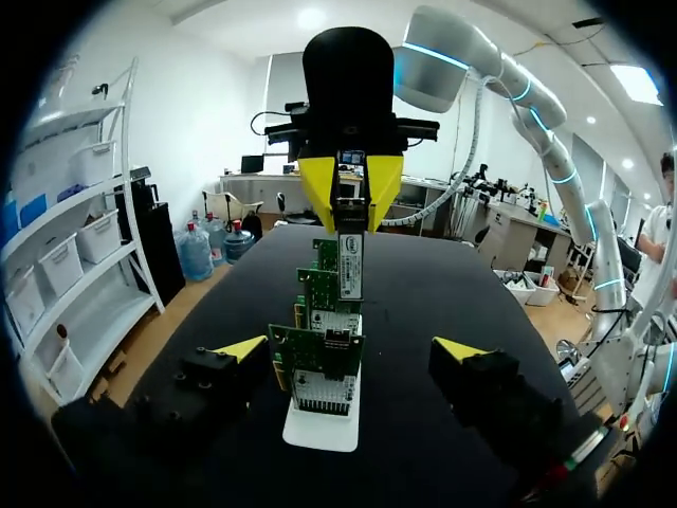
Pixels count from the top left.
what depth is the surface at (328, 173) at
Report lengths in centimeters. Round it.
Somewhere near 14 cm.
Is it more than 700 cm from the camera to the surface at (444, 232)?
No
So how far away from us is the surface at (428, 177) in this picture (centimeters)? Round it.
Depth: 273 cm.
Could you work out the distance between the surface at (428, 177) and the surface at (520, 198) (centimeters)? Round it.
Just about 134 cm.
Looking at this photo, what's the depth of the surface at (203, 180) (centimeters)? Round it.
Roughly 204 cm from the viewpoint.
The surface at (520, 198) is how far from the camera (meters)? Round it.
That's 2.24 m.
